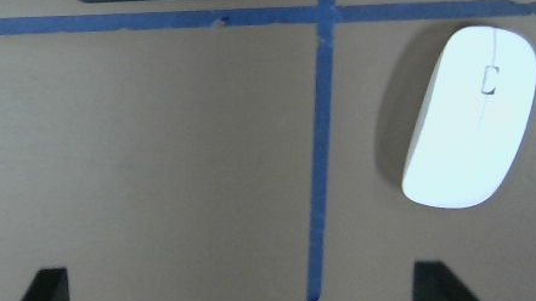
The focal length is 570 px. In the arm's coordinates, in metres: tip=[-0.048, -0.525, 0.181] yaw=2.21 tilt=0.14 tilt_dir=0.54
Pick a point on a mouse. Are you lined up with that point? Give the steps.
Mouse: at (473, 121)
Where the gripper would land: (220, 96)
Error right in the image ≈ 0.139 m
Error up in the image ≈ -0.010 m
Image right, in the arm's axes = (cos(yaw), sin(yaw)) = (cos(2.21), sin(2.21)) = (-0.597, 0.803)
Image up, in the arm's axes = (-sin(yaw), cos(yaw)) = (-0.803, -0.597)
Move = error right × image right + error up × image up = 0.139 × (-0.597, 0.803) + (-0.010) × (-0.803, -0.597) = (-0.075, 0.118) m
Target = tip + move = (-0.048, -0.525) + (-0.075, 0.118) = (-0.123, -0.407) m
Distance to move = √((-0.075)² + 0.118²) = 0.140 m
Lined up (within 0.02 m)? 0.140 ≥ 0.02, so no
